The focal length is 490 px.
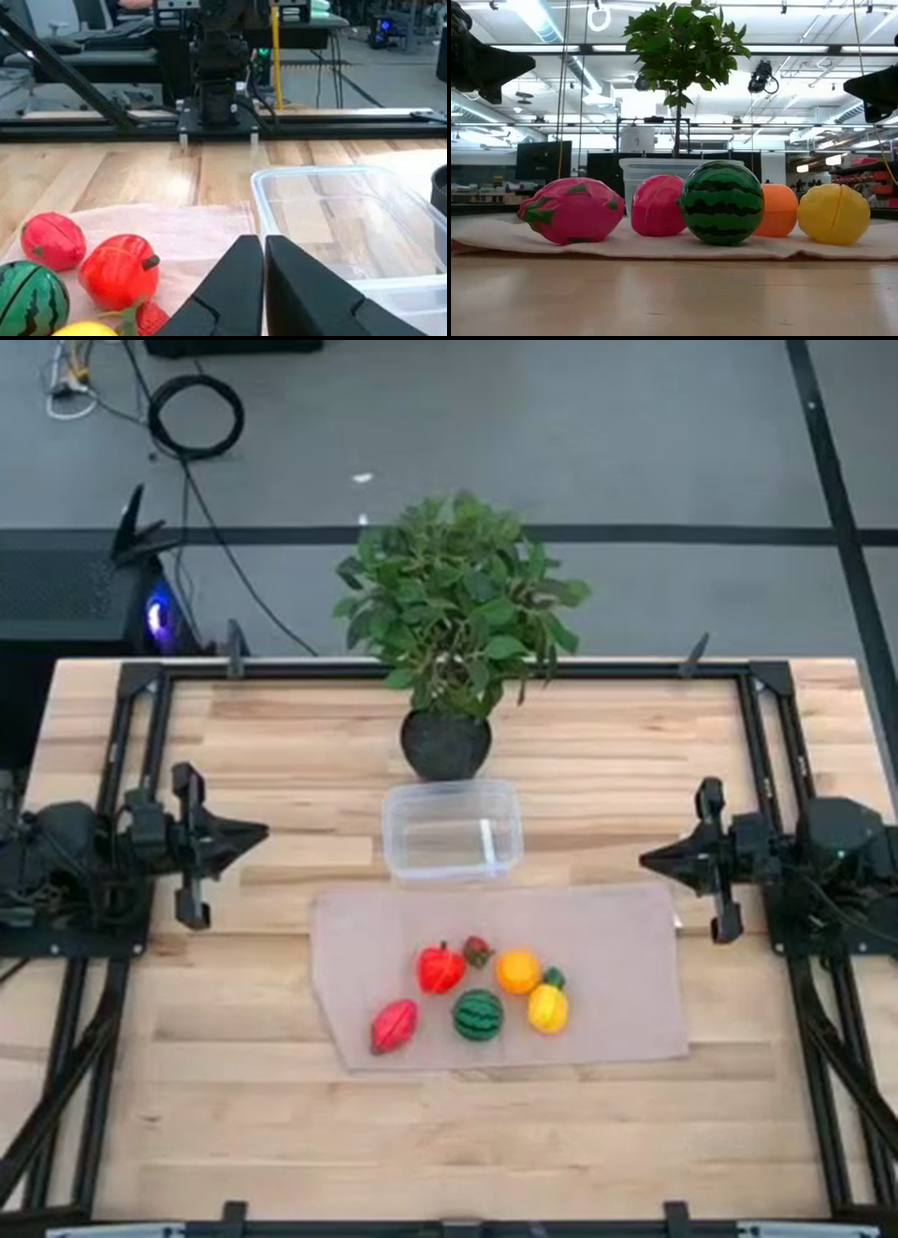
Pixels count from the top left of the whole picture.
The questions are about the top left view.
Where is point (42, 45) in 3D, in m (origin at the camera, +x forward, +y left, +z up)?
(0.718, 0.266, 0.179)

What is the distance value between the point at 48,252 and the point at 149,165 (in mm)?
278

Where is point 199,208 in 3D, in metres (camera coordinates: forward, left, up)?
(0.540, 0.027, -0.045)

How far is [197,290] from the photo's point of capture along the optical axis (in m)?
0.077

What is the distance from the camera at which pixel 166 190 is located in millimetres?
589

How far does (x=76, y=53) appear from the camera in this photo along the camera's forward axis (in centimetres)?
120.3

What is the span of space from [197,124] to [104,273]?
0.437 m

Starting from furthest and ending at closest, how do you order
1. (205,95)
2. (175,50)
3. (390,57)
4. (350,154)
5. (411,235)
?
(390,57) > (175,50) > (205,95) > (350,154) > (411,235)

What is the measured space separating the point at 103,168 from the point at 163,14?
219 millimetres

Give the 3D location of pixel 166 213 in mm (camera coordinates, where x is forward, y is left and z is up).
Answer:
(528, 62, -49)

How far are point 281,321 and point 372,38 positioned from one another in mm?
5895

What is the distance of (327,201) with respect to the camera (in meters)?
0.443

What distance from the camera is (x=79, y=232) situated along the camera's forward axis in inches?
16.70

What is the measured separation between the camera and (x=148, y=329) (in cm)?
32.7

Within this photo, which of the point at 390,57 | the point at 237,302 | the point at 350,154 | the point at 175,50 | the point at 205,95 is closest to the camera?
the point at 237,302

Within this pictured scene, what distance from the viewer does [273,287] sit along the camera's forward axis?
0.296 feet

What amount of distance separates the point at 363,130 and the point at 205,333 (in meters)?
0.750

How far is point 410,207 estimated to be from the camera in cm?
36.5

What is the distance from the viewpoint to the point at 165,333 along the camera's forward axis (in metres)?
0.063

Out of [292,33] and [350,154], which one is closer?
[350,154]

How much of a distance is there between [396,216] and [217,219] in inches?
7.61

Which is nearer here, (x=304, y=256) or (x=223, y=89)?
(x=304, y=256)
